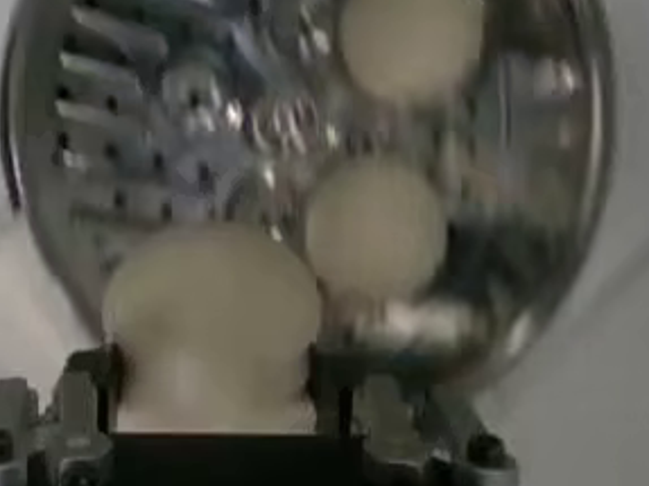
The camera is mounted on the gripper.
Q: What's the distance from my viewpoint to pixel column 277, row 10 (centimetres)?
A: Relative to the camera, pixel column 277, row 10 sits at a depth of 37.9 cm.
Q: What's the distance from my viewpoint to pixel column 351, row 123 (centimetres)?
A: Relative to the camera, pixel column 351, row 123 sits at a depth of 40.6 cm.
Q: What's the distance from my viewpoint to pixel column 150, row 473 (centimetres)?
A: Relative to the camera, pixel column 150, row 473 sits at a depth of 15.2 cm.
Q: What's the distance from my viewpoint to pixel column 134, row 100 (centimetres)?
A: Relative to the camera, pixel column 134, row 100 sits at a depth of 35.0 cm.
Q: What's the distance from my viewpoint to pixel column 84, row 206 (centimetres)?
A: Relative to the camera, pixel column 84, row 206 sits at a depth of 33.9 cm.
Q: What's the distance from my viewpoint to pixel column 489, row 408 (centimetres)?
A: Relative to the camera, pixel column 489, row 408 sits at a depth of 64.6 cm.
